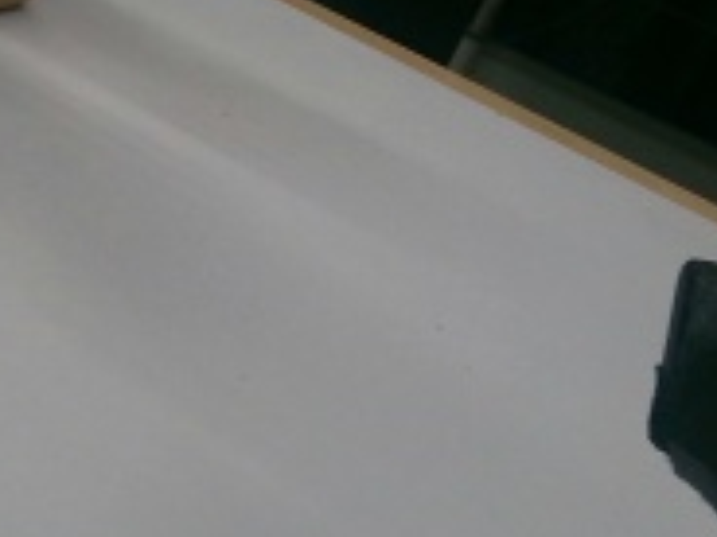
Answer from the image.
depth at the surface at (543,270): 13in
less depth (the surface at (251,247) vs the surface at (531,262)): the surface at (251,247)
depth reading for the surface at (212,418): 8in
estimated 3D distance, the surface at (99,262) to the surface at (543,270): 7in
